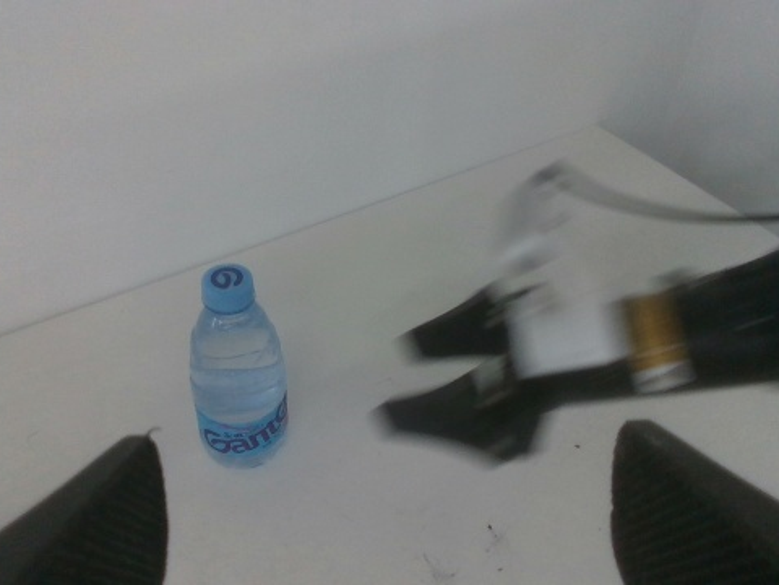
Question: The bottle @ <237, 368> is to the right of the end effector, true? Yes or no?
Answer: No.

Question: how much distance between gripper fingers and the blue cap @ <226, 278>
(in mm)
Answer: About 352 mm.

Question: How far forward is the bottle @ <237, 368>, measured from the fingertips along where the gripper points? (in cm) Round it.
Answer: About 32 cm.

